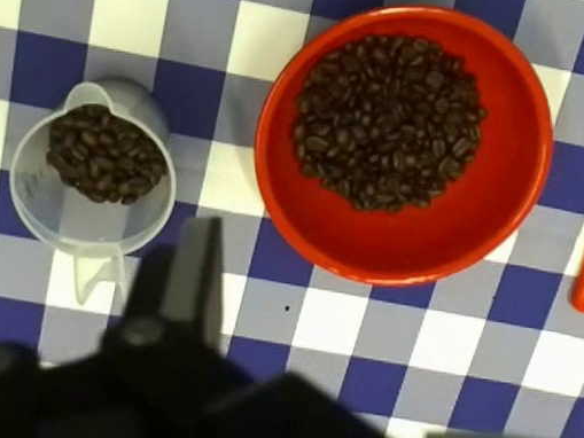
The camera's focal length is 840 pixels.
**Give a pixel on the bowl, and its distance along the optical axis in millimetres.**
(392, 255), 500 millimetres

